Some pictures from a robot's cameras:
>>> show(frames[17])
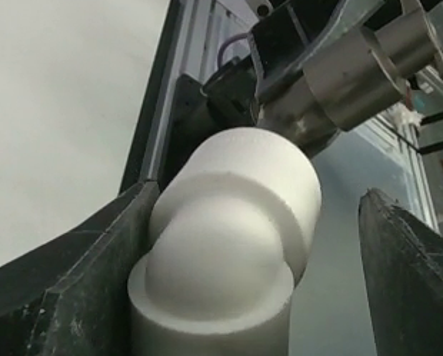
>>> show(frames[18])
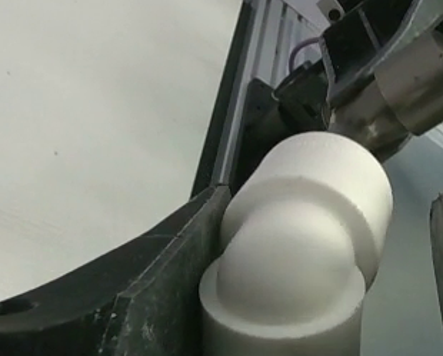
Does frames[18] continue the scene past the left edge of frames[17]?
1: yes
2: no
1

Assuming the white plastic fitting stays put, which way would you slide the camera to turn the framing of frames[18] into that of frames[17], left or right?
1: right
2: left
1

